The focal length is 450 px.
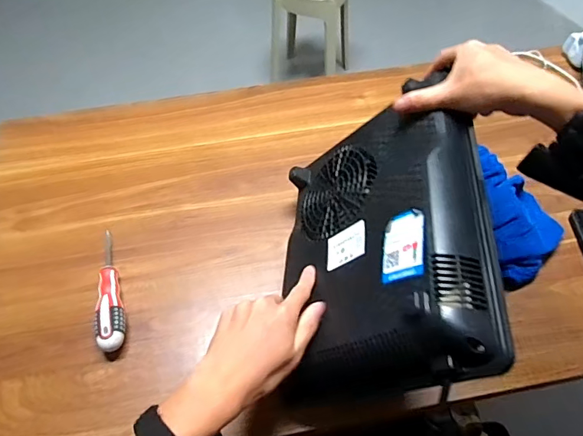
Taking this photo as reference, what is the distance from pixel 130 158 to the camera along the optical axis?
73.8cm

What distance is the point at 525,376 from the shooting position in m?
0.54

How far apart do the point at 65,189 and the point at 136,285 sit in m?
0.22

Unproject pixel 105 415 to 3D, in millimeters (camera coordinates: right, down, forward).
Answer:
(-219, 233, 526)

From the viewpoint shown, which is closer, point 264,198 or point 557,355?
point 557,355

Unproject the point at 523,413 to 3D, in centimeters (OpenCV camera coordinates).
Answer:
(45.8, 38.7, 88.1)

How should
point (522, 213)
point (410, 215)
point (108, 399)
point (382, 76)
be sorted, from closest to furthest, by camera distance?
point (410, 215), point (108, 399), point (522, 213), point (382, 76)

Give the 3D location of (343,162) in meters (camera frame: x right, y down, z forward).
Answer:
(0.064, -0.067, 0.544)

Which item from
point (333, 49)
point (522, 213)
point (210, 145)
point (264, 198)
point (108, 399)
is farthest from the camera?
point (333, 49)

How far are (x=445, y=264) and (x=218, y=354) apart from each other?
8.38 inches

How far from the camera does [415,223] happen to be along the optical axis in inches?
15.88

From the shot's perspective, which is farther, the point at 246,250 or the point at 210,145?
the point at 210,145

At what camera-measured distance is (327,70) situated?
1.71 m

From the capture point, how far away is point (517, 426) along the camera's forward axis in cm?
88.3

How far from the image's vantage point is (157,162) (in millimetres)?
731

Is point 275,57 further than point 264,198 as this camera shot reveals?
Yes

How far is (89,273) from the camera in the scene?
620 millimetres

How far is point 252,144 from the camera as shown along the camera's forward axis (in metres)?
0.76

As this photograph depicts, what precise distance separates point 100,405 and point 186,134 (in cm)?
43.7

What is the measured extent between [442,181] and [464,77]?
10.9 cm

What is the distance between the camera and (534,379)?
21.31 inches

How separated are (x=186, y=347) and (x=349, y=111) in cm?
48.4

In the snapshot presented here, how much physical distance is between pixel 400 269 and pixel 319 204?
0.593 ft
